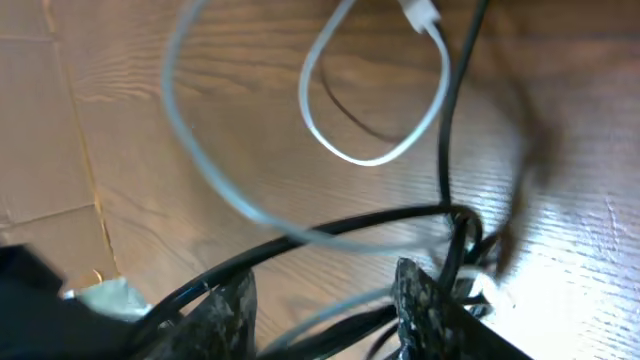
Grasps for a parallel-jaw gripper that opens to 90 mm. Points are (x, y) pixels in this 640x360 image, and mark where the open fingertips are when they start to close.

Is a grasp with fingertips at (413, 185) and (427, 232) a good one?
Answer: No

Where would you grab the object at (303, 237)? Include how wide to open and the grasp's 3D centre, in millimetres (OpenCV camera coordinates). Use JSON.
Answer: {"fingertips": [[373, 194], [386, 237]], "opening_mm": 31, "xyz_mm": [43, 25, 221]}

